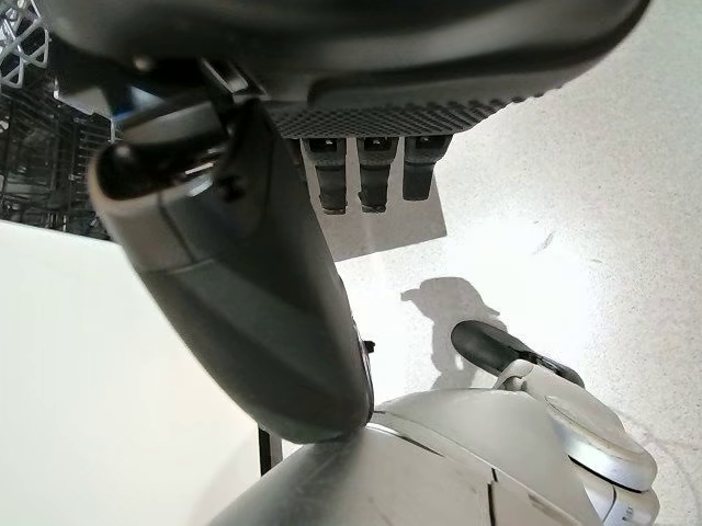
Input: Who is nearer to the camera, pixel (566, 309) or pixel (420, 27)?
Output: Pixel (420, 27).
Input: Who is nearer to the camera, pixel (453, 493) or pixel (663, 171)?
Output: Pixel (453, 493).
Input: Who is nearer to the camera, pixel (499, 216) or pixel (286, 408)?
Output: Pixel (286, 408).
